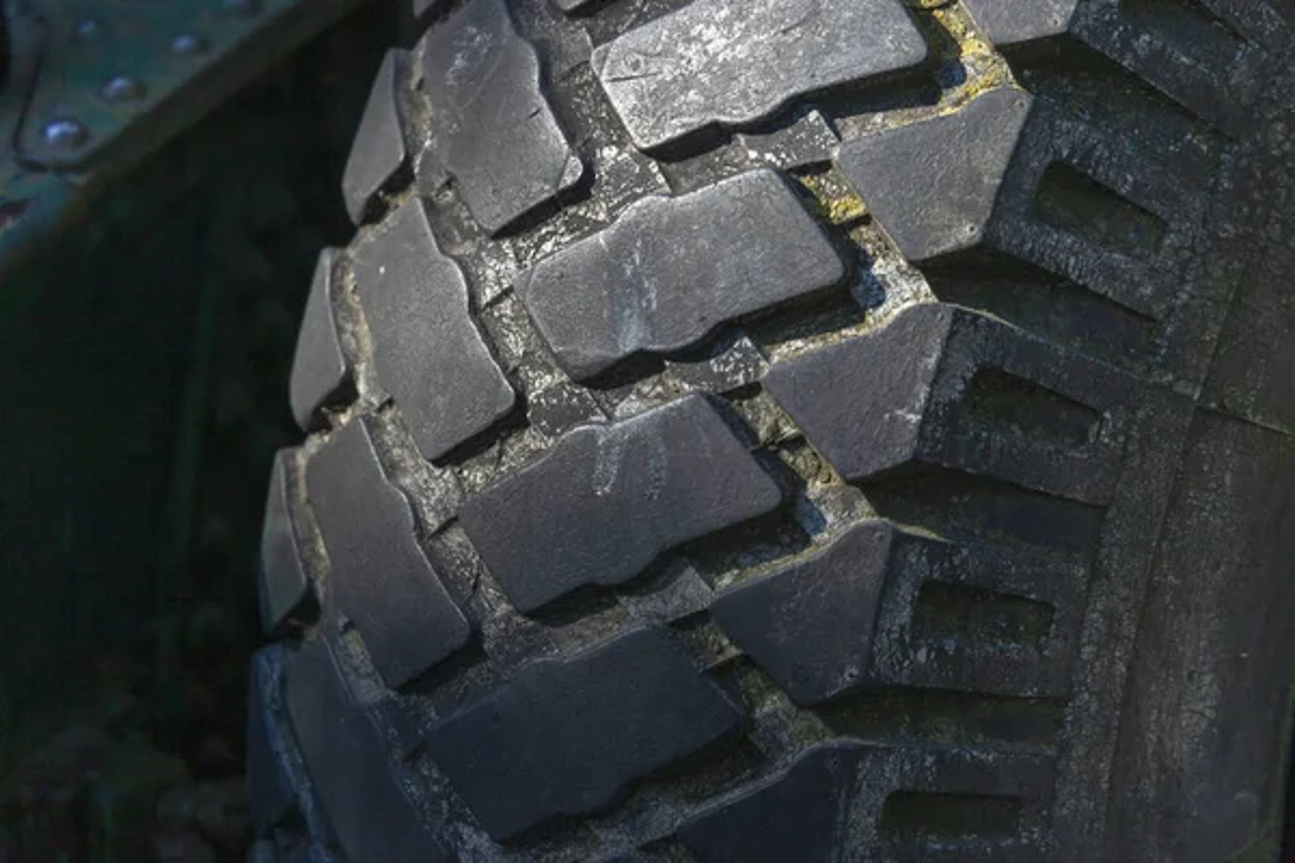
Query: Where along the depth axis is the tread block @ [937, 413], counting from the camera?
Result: ~0.811 m.
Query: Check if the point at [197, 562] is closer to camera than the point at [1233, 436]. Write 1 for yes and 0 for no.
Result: 0
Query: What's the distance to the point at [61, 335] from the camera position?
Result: ~1.014 m.
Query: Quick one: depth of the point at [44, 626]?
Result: ~1.027 m.
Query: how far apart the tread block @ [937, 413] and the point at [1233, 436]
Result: ~0.113 m.
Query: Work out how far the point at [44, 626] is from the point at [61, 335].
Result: ~0.107 m.
